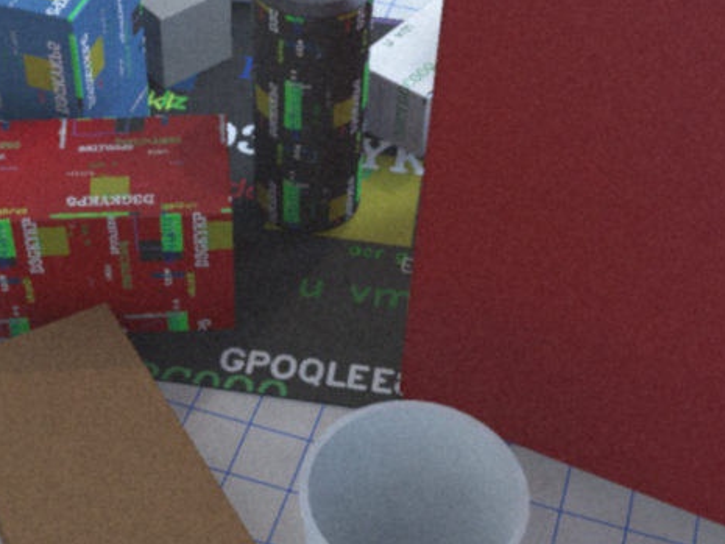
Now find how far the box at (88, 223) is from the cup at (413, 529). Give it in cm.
18.2 cm
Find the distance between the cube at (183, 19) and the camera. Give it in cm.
69.7 cm
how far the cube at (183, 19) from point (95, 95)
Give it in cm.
11.6 cm
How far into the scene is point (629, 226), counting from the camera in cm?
45.9 cm
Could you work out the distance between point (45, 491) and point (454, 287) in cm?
17.6 cm
